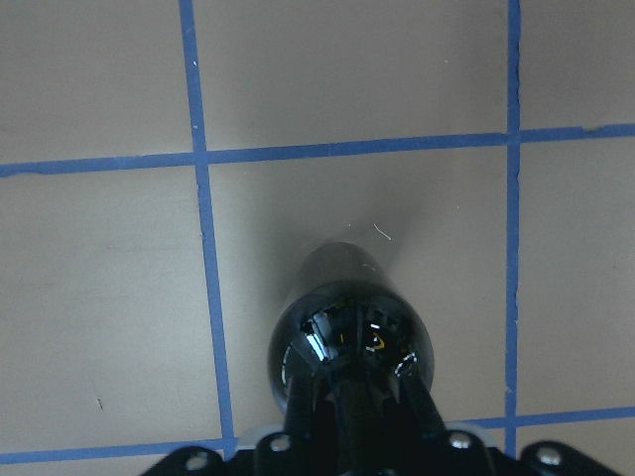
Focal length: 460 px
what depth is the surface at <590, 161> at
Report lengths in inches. It's roughly 14.1 in from the lens.
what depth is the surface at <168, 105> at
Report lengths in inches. It's roughly 13.5 in from the lens.
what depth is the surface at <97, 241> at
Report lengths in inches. It's roughly 14.1 in from the lens.
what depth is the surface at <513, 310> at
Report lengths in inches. It's roughly 14.8 in from the lens.
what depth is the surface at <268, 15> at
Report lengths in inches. It's roughly 13.2 in from the lens.
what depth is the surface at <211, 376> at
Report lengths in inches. It's roughly 14.9 in from the lens.
